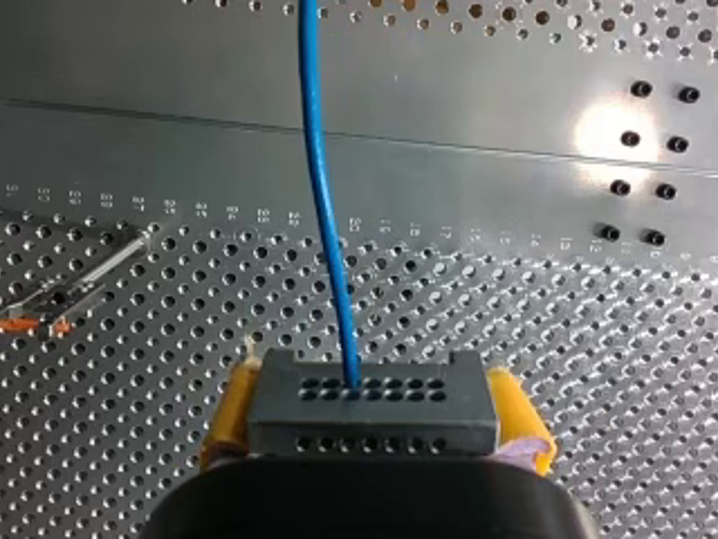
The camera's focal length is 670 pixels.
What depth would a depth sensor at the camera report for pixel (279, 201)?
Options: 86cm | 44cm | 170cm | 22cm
44cm
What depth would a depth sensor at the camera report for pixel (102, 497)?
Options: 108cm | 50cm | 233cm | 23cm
50cm
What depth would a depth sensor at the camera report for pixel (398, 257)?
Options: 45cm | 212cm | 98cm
45cm
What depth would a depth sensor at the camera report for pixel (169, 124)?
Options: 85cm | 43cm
43cm
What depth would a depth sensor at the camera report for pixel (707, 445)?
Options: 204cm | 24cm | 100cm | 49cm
49cm
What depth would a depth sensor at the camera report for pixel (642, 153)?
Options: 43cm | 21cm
43cm
